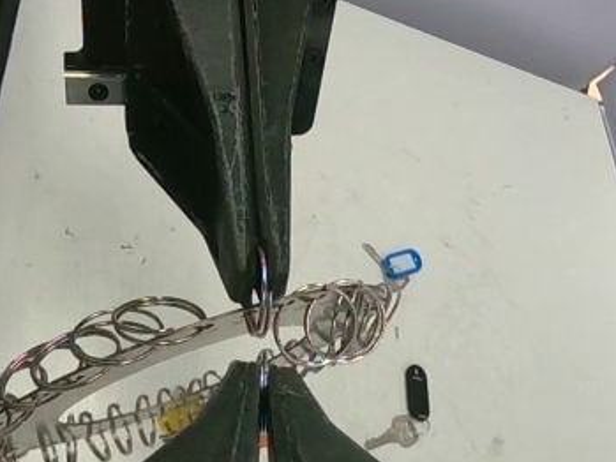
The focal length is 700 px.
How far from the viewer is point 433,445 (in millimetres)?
553

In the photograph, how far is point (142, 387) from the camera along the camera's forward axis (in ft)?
1.502

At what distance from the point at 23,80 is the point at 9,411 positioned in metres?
0.428

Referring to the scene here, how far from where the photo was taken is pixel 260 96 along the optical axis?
16.5 cm

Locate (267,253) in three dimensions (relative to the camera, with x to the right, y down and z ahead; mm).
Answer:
(-9, 5, 161)

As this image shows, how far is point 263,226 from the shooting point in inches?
6.34

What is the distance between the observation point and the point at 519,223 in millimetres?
742

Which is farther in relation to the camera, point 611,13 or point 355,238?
point 611,13

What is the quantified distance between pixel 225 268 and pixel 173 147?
5.5 centimetres

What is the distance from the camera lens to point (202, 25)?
164 millimetres

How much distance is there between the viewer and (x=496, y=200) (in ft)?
2.435

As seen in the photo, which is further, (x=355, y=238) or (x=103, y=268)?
(x=355, y=238)

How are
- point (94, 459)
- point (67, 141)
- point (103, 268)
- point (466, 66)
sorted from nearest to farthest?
point (94, 459)
point (103, 268)
point (67, 141)
point (466, 66)

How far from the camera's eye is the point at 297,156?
25.14 inches

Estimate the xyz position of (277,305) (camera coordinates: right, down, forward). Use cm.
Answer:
(-0.8, 1.9, 17.2)

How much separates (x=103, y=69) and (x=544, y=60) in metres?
0.831

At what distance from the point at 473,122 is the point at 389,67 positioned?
113mm

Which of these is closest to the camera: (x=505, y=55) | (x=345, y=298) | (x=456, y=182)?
(x=345, y=298)

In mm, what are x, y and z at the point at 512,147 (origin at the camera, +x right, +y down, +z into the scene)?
(229, -93, 801)

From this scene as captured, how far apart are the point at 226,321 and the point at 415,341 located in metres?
0.452

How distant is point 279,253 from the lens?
6.33 inches

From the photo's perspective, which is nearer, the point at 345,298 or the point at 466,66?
the point at 345,298

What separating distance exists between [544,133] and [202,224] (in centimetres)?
73.6
